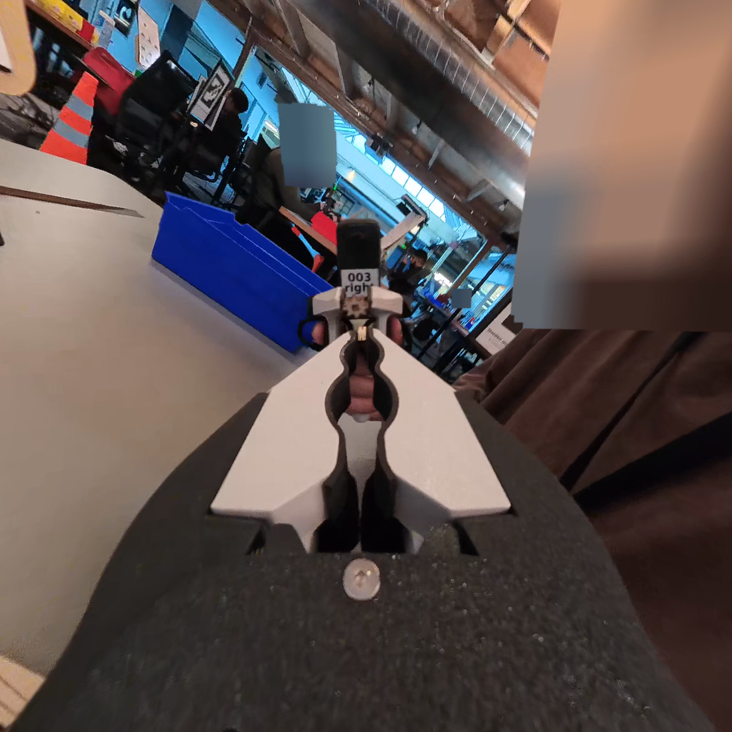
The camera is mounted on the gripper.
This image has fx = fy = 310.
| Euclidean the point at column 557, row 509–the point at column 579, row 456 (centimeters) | 25.7 |
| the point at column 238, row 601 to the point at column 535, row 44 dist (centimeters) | 393.5 |
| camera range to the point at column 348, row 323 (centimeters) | 18.9 |
